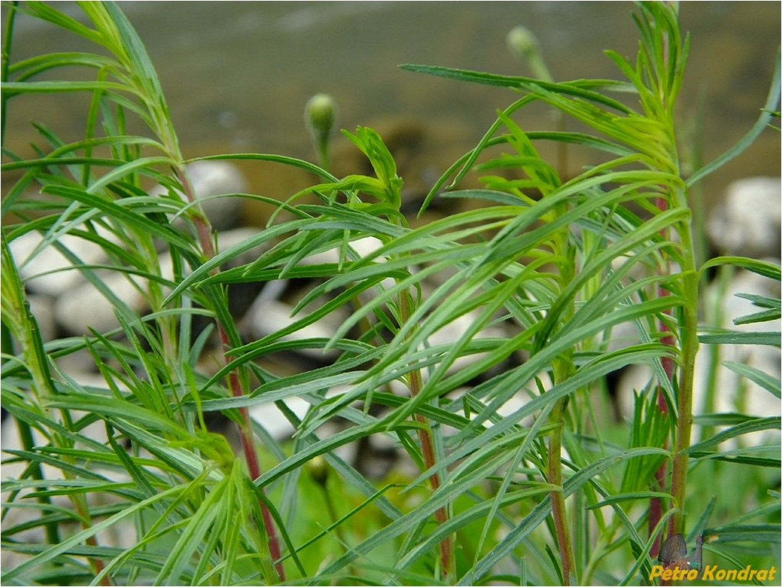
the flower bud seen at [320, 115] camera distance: 18.9 inches.
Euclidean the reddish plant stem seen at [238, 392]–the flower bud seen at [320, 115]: 5.5 inches.
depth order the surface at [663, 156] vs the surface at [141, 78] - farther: The surface at [141, 78].
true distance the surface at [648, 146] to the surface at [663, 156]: 0.2 inches.
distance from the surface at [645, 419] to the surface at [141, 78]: 7.3 inches.
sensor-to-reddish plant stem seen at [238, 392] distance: 15.2 inches.
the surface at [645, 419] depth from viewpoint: 14.7 inches.
